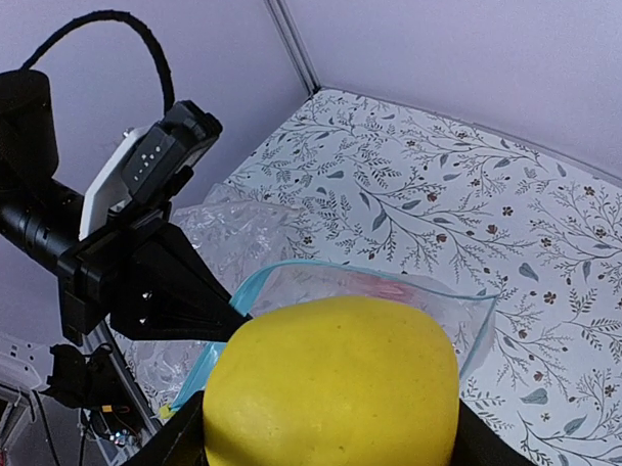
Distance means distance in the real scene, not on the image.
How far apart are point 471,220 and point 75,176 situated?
25.49 inches

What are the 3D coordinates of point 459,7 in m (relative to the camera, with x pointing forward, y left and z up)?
(0.408, -0.218, 0.333)

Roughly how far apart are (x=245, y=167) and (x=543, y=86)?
571 mm

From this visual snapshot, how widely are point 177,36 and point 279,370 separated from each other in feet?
2.148

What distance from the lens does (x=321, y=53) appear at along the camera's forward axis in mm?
708

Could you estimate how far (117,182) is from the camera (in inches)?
6.31

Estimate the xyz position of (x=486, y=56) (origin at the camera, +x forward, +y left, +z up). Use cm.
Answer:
(44.5, -27.1, 27.3)

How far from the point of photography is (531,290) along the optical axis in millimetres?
373

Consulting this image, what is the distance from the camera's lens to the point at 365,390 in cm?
6.6

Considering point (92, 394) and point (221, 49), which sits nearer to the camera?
point (92, 394)

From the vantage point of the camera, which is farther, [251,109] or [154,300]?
[251,109]

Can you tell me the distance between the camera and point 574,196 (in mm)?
412

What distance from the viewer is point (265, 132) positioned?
782 mm

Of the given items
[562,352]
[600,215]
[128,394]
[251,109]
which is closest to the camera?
[562,352]

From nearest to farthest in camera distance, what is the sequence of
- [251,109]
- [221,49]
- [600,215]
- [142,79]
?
[600,215]
[142,79]
[221,49]
[251,109]

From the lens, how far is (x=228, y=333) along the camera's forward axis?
195mm

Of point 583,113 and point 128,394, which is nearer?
point 583,113

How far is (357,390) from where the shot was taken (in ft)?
0.217

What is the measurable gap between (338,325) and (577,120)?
547 mm

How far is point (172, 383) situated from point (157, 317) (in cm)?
35.7

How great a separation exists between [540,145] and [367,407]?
0.589m

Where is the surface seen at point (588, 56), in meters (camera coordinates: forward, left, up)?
(0.318, -0.368, 0.234)

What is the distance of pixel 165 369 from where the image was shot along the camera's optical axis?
1.626ft
